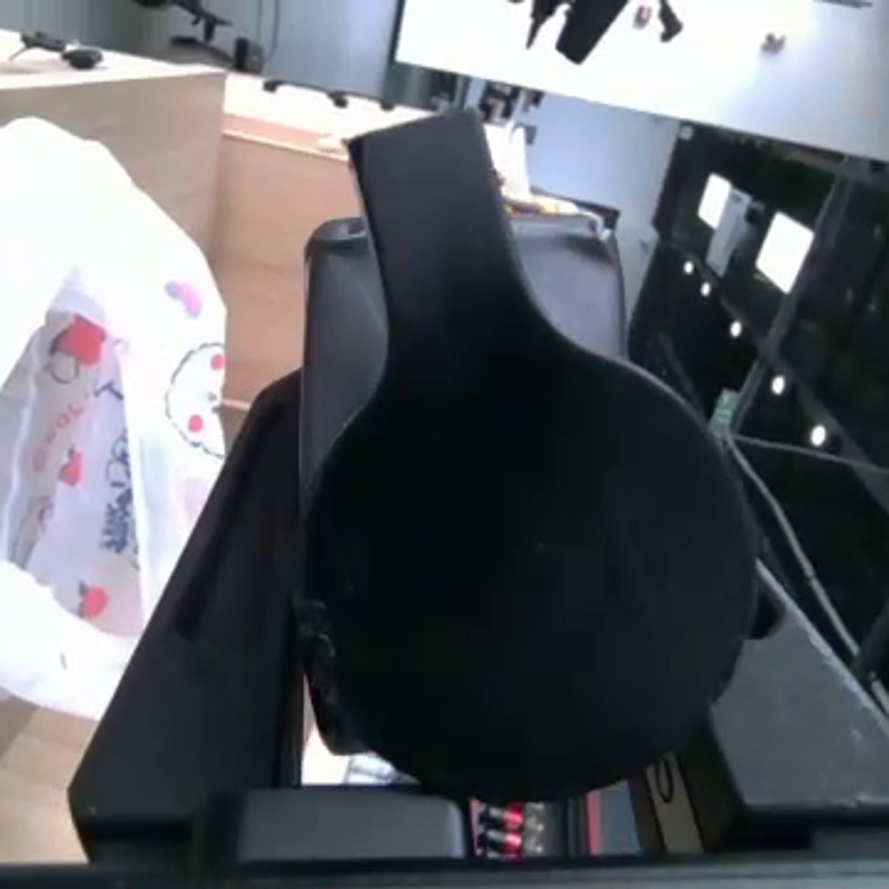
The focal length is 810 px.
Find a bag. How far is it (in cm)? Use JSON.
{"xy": [48, 443], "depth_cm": 54.7}
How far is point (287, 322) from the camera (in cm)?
83.8
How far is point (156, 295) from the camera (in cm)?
49.1
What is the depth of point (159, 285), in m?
0.486
